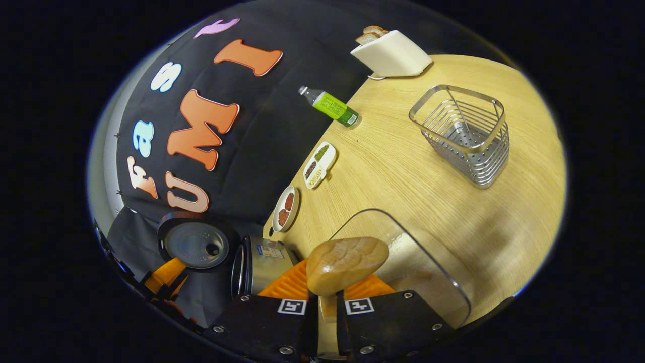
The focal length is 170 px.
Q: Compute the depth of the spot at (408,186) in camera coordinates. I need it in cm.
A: approximately 22.2 centimetres
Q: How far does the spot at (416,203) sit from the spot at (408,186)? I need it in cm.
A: approximately 3.7 centimetres
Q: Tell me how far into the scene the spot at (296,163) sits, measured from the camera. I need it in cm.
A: approximately 73.5 centimetres
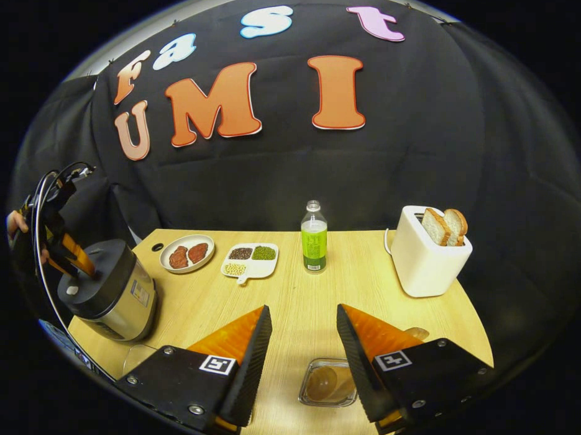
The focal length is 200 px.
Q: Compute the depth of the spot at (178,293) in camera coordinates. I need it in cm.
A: approximately 44.3 centimetres
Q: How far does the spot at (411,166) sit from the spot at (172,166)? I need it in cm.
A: approximately 85.9 centimetres
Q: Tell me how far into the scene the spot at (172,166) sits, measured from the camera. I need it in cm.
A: approximately 65.6 centimetres
